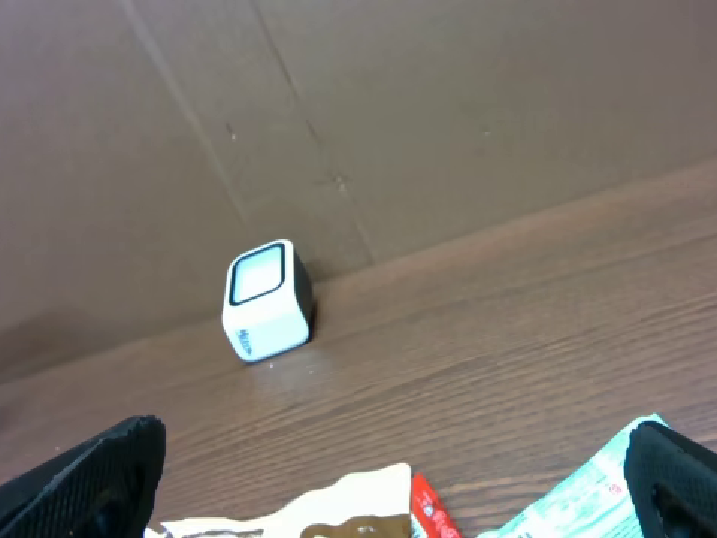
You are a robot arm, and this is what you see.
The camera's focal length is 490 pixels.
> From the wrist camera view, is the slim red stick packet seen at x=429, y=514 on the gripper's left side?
nope
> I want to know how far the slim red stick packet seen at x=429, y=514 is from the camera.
276 mm
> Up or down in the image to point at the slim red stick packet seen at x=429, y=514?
down
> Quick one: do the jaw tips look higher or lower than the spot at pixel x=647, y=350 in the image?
lower
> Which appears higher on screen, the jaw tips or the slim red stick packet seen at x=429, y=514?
the jaw tips
